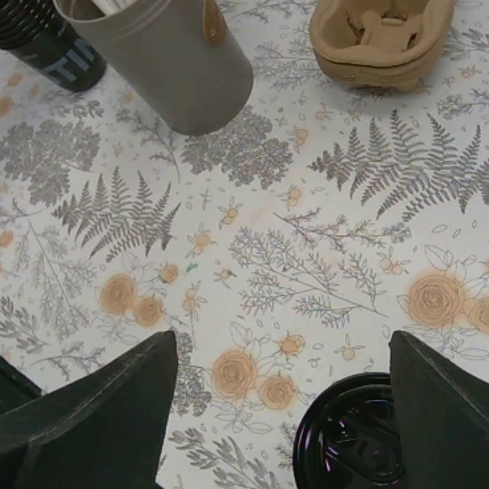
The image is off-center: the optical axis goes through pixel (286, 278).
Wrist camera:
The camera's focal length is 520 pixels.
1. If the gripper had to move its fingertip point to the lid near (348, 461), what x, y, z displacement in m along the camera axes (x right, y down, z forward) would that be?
0.035, 0.081, 0.135
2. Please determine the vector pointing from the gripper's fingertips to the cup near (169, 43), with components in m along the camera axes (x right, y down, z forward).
-0.091, -0.206, 0.263
